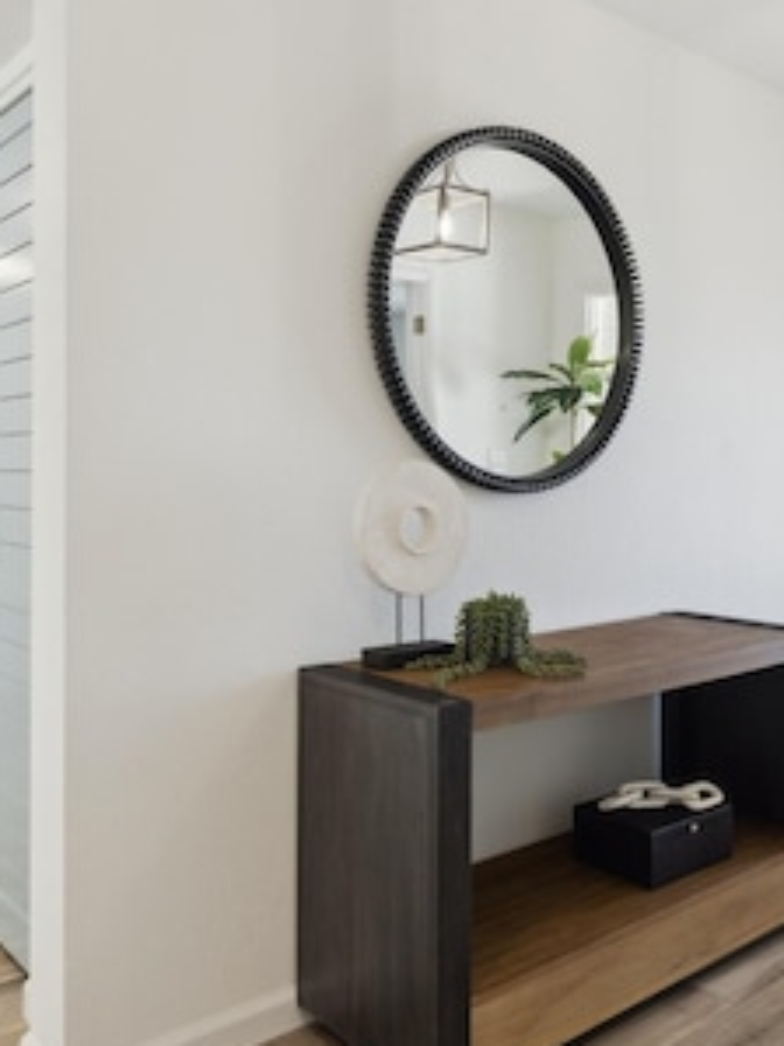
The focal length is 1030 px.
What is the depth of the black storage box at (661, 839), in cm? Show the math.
Endpoints: (571, 844), (734, 846)
Physical span ≈ 39.5 cm
Apparent span = √((734 - 571)² + (846 - 844)²) = 163 px
Distance = focal length · physical span / apparent span = 1030 · 39.5 / 163 = 249.6 cm
